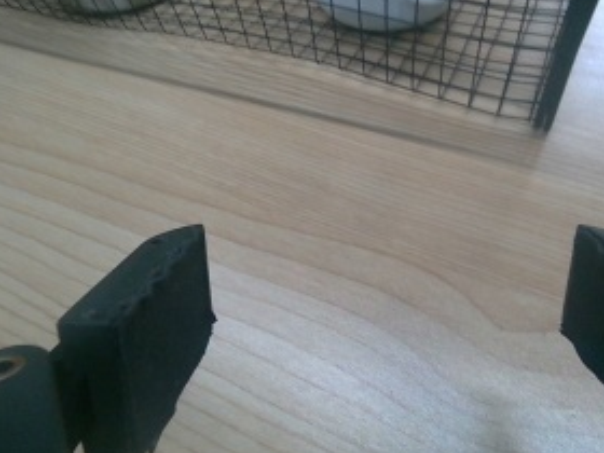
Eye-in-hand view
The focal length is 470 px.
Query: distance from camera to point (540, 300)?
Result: Estimated at 14.4 centimetres.
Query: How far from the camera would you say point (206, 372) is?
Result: Approximately 14.8 centimetres.
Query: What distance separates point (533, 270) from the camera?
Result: The depth is 15.0 centimetres.
